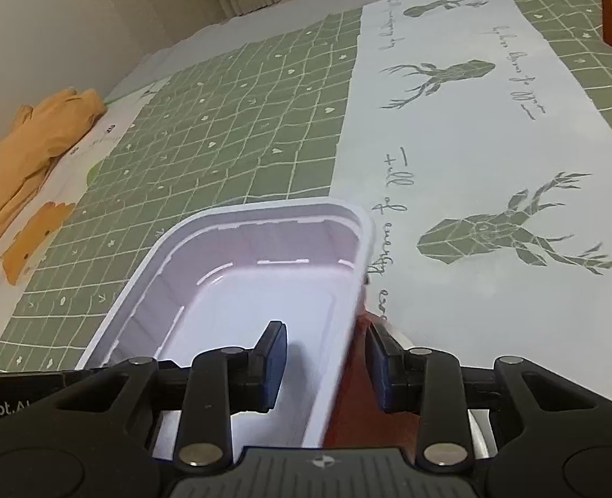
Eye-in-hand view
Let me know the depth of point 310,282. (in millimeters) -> 179mm.
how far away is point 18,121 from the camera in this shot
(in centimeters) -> 106cm.
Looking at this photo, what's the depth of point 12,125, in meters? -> 1.06m.
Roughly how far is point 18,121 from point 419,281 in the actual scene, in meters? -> 1.33m.
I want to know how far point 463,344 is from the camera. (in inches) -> 10in.
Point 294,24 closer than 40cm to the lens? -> No.
